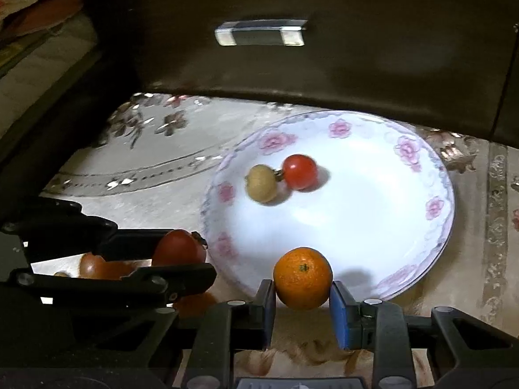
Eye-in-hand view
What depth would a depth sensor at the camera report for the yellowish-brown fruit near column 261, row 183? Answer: 24.6 centimetres
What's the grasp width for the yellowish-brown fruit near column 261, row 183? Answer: 2.6 centimetres
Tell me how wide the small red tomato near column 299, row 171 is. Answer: 2.8 centimetres
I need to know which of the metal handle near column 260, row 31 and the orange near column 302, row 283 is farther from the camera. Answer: the metal handle
